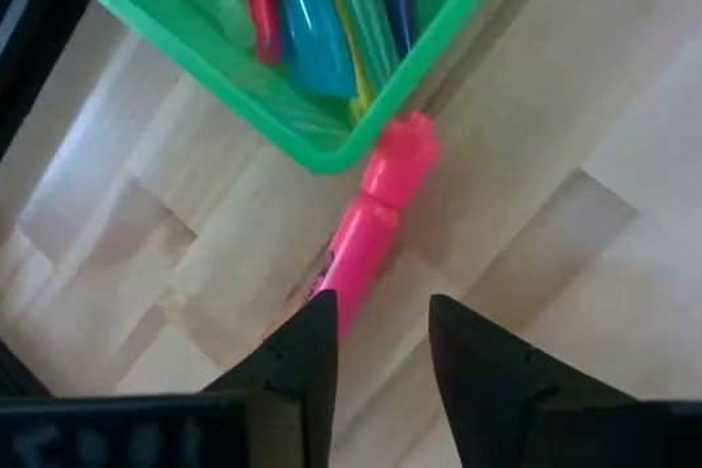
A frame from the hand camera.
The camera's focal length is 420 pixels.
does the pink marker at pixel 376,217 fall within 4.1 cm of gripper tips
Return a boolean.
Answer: true
